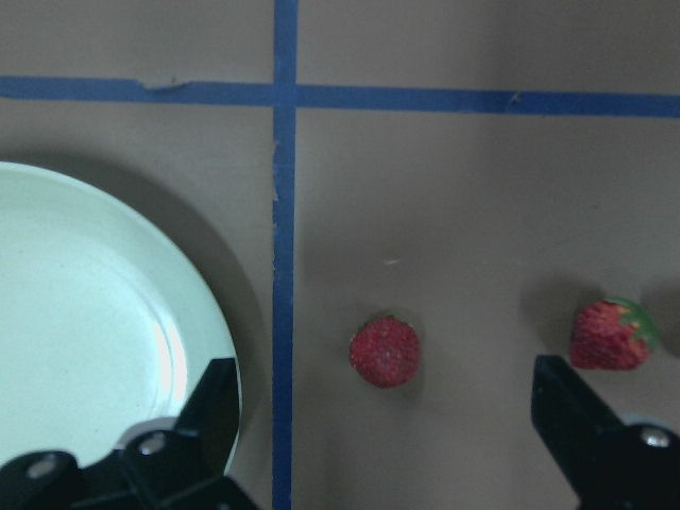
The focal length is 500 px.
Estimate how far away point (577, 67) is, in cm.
21.0
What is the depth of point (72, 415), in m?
0.239
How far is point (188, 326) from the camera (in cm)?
22.4
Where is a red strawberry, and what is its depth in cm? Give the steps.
Position in the image: (386, 345)
Edge pixels: (362, 327), (411, 376)
Span in the image = sqrt((411 - 362)^2 + (376 - 327)^2) = 69 px
Actual span: about 3.0 cm
Distance from the camera = focal length * actual span / span in the image = 500 * 3.0 / 69 = 21.7 cm
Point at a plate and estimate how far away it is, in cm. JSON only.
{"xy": [114, 328], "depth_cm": 22.9}
